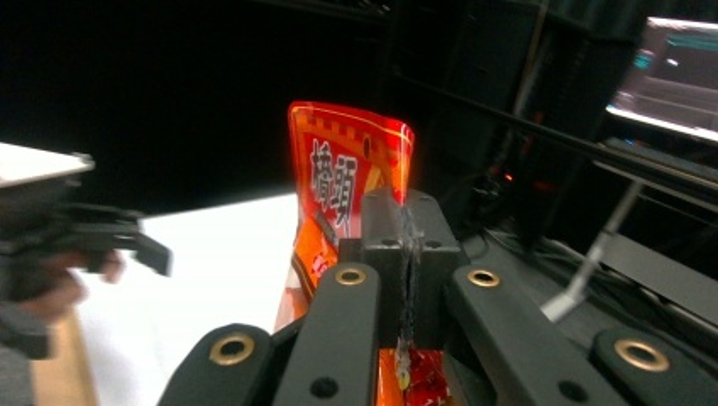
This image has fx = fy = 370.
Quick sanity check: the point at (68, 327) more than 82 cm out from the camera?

no

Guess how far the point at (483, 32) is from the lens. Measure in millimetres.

roughly 1542 mm

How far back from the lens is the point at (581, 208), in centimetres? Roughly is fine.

roughly 189 cm

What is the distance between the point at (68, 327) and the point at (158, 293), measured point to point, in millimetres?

roughly 96 mm

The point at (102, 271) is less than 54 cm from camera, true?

yes

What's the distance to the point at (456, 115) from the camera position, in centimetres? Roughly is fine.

roughly 164 cm

